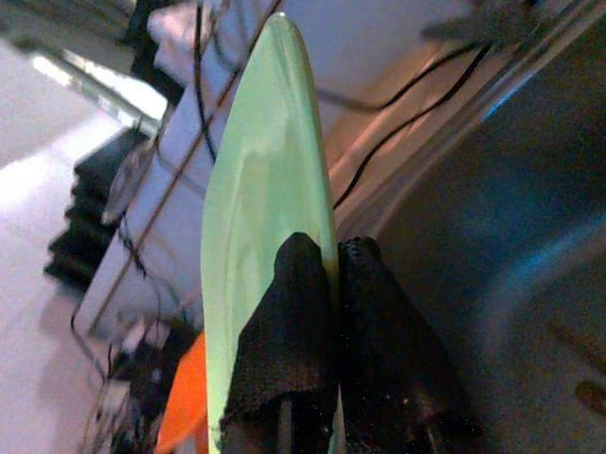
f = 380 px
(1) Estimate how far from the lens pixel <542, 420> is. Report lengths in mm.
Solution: It's 307 millimeters away.
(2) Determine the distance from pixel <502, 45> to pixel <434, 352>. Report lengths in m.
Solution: Looks like 0.35 meters.
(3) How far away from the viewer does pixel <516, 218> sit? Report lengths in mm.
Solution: It's 349 millimeters away.
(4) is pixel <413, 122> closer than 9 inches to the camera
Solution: no
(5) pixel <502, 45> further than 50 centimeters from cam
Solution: no
